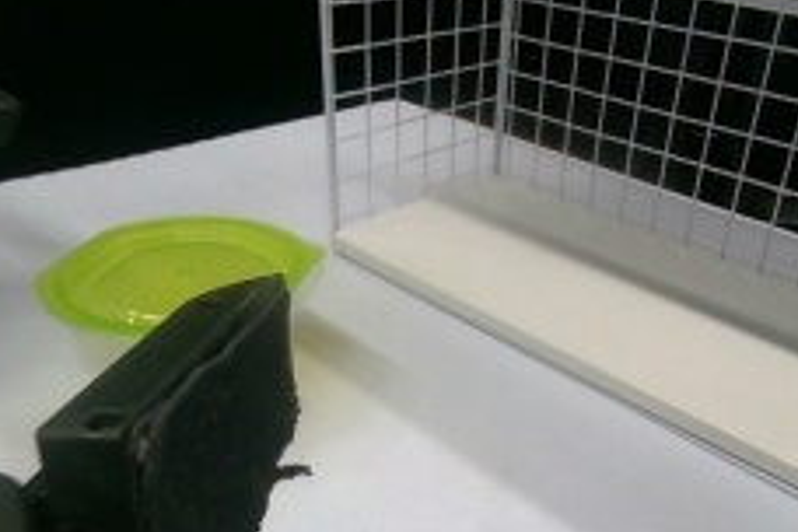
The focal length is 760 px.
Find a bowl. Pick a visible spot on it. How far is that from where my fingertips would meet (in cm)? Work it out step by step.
Where the fingertips would meet: at (570, 330), depth ~ 11.2 cm
Bowl: at (180, 267), depth ~ 32.3 cm
Forward = object depth - fingertip depth = 32.3 - 11.2 = 21.1 cm
Right of the fingertips ~ -14.9 cm
Down from the fingertips ~ -1.4 cm
Straight-line distance = sqrt(forward**2 + right**2 + down**2) = sqrt(21.1**2 + (-14.9)**2 + (-1.4)**2) = 25.9 cm
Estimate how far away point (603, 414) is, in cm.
35.4
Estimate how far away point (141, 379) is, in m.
0.069
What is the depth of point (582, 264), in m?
0.457
